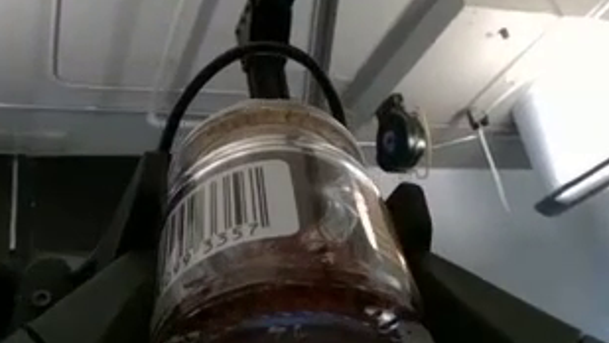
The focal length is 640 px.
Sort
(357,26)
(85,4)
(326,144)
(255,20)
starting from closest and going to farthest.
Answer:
(326,144) → (255,20) → (85,4) → (357,26)

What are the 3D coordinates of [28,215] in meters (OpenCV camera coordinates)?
(-1.471, 0.237, 3.238)

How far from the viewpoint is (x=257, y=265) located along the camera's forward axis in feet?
0.276

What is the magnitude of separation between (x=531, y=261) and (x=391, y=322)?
11.636ft

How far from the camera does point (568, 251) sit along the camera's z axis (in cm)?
345.7

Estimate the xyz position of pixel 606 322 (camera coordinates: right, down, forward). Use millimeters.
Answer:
(1435, 728, 3279)

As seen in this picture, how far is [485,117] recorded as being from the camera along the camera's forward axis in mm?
3811

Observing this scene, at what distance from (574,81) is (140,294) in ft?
12.661

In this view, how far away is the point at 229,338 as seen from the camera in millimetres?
80

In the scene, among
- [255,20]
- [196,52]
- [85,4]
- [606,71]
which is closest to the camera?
[255,20]

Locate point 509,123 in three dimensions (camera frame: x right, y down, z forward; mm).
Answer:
(1170, -281, 3885)

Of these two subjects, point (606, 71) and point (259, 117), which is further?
point (606, 71)

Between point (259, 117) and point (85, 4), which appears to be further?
point (85, 4)

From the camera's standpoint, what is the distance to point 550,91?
3.630 metres

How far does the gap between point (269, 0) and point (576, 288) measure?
306.7 cm

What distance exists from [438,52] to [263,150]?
3245 mm

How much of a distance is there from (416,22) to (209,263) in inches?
124.33

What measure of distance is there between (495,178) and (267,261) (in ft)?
12.151

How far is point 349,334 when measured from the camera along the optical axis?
3.28 inches

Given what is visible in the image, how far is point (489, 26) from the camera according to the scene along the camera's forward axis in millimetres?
3112

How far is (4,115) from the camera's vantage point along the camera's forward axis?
119.67 inches

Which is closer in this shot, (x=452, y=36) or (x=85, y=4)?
(x=85, y=4)

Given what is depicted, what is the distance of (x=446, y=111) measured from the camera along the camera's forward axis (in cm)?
375.8
